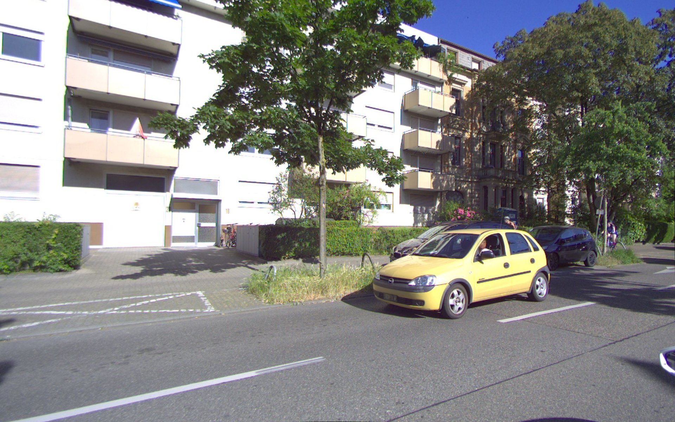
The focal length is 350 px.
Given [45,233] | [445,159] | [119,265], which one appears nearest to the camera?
[45,233]

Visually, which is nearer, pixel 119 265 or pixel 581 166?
pixel 119 265

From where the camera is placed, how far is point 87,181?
49.9 ft

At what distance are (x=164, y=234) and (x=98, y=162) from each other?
4.09 m

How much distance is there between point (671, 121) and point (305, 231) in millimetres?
21756

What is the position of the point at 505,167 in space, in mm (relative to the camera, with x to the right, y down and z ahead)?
(13530, -3606, 28415)

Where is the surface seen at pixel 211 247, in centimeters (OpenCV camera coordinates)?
(-590, 148, 1590)

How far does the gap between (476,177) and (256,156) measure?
18075 mm

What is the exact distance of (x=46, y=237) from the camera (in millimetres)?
8740

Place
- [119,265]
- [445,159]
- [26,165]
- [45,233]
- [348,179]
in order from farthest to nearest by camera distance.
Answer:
[445,159] → [348,179] → [26,165] → [119,265] → [45,233]

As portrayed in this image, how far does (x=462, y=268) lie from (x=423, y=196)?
20.6 meters

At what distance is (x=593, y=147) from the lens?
1388 cm

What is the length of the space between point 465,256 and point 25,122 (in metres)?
18.0

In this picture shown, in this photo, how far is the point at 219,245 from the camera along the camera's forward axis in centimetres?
1647

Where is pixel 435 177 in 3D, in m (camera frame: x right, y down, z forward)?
(6.67, -2.39, 24.15)

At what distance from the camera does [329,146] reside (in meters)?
8.71

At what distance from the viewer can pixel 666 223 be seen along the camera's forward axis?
29.1 m

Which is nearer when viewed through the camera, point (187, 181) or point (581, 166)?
point (581, 166)

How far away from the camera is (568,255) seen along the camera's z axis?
12614mm

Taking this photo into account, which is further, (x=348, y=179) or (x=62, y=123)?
(x=348, y=179)

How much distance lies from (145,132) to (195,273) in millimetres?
10261

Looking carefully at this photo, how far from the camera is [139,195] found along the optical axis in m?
16.3

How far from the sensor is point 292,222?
1250 centimetres
